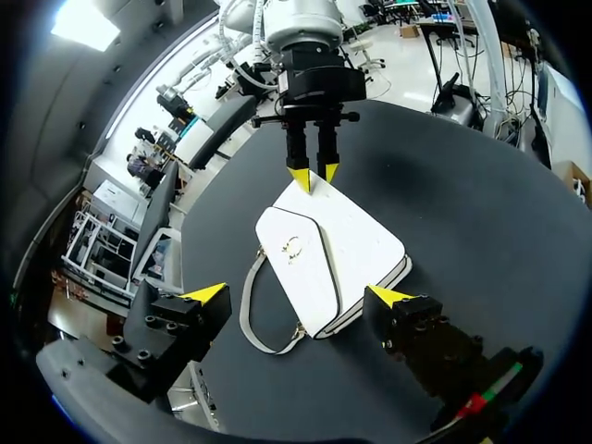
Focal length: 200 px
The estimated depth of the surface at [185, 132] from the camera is 1673 millimeters.
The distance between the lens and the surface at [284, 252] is 239 millimeters.
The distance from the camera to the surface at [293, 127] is 213 millimeters.
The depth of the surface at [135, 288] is 2111 millimeters.
